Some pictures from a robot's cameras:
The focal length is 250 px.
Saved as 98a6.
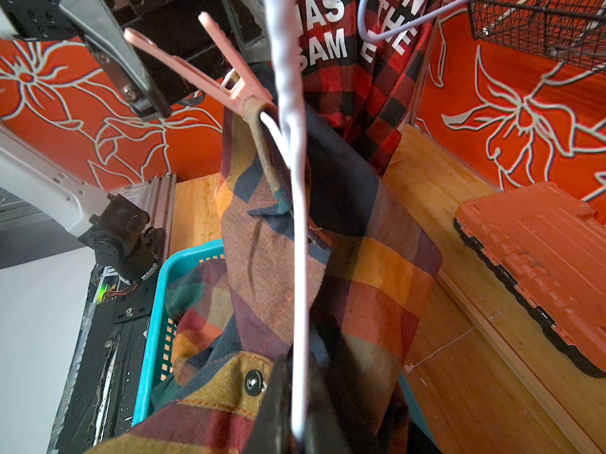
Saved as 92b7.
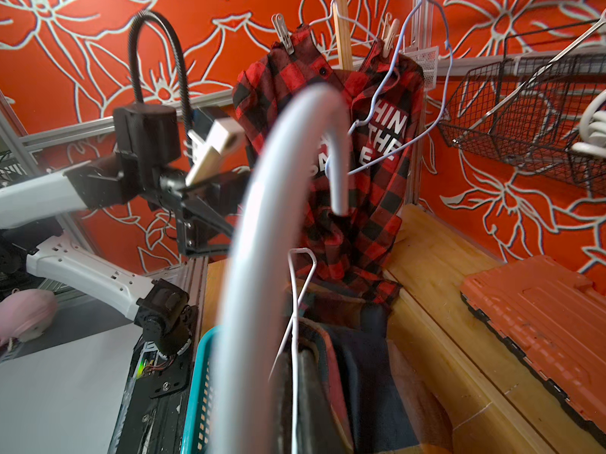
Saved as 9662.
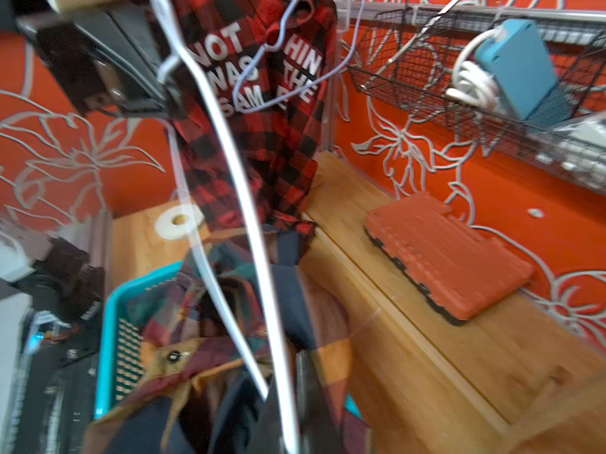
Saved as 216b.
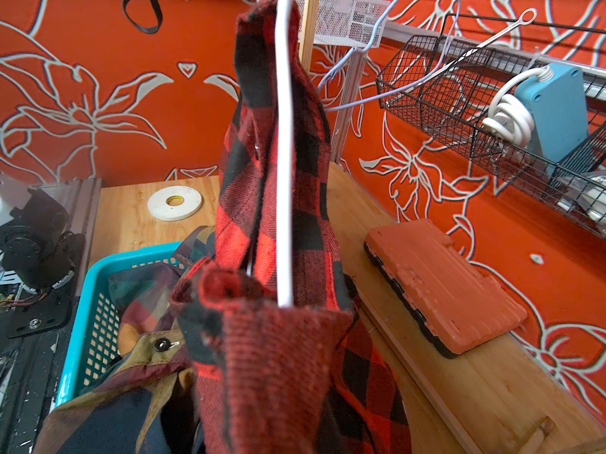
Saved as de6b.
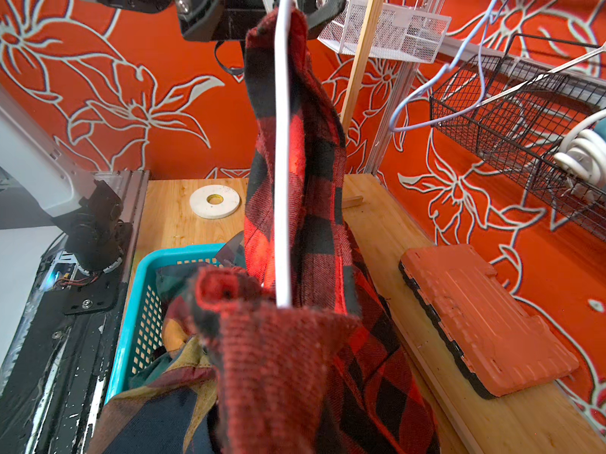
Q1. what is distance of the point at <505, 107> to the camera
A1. 20.9 inches

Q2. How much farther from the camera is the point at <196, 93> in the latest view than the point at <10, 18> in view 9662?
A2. 16.5 inches

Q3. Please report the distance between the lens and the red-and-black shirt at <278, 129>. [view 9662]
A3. 21.1 inches

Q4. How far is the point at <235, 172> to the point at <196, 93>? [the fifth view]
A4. 9.1 inches

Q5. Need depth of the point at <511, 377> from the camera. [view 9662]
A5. 16.0 inches

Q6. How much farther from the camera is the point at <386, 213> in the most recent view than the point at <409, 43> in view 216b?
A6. 6.2 inches

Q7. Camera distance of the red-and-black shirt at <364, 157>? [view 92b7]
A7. 20.8 inches

